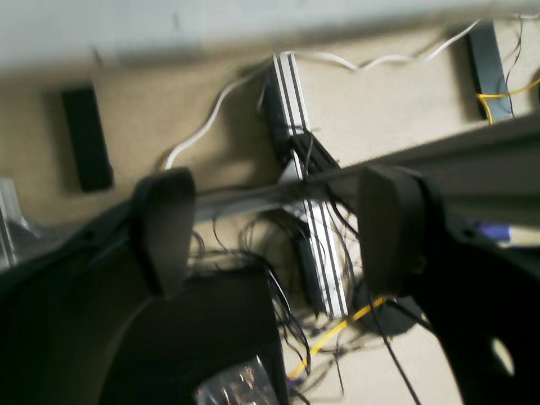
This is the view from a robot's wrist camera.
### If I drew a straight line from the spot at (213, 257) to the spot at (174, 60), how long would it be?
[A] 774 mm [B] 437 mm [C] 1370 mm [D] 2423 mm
[A]

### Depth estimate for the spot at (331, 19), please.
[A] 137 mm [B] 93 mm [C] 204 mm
[A]

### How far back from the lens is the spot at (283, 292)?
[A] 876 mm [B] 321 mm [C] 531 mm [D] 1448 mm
[A]

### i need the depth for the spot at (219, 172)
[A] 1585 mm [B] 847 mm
[B]

